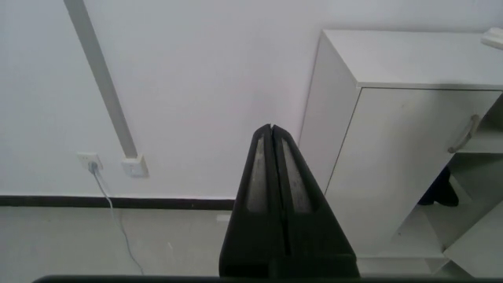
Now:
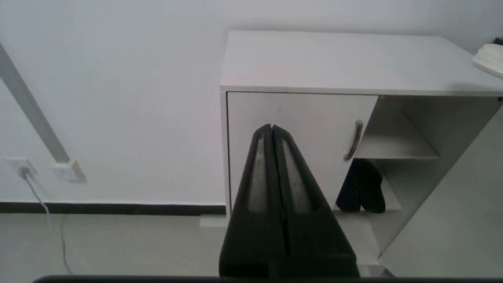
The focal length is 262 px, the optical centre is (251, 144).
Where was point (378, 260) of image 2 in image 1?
[443, 253]
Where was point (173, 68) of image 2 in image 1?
[258, 66]
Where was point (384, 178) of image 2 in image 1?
[449, 173]
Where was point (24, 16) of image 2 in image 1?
[128, 18]
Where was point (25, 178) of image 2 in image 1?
[93, 172]
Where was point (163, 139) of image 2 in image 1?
[234, 135]
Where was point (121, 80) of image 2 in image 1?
[205, 78]
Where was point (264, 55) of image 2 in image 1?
[376, 53]
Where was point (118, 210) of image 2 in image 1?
[175, 205]
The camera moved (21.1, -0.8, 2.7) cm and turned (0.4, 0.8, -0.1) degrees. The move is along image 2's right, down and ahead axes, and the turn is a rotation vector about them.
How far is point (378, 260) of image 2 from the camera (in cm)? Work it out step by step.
In image 1: (443, 253)
Lens distortion: small
With the camera's turn undone = (443, 253) rotated by (-0.4, -0.8, 0.1) degrees = (438, 254)
Parallax in x = 438 - 378 = 60 px
Pixels from centre = 438 - 251 = 187 px
Depth = (focal length * move right - pixels from centre * move ahead) / parallax = (262 * 21.1 - 187 * 2.7) / 60 = (5528.2 - 504.9) / 60 = 5023.3 / 60 = 83.7 cm
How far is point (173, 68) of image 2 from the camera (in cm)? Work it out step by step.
In image 1: (258, 66)
Lens distortion: small
With the camera's turn undone = (258, 66) rotated by (-0.4, -0.8, 0.1) degrees = (254, 68)
Parallax in x = 254 - 173 = 81 px
Pixels from centre = 254 - 251 = 3 px
Depth = (focal length * move right - pixels from centre * move ahead) / parallax = (262 * 21.1 - 3 * 2.7) / 81 = (5528.2 - 8.1) / 81 = 5520.1 / 81 = 68.1 cm
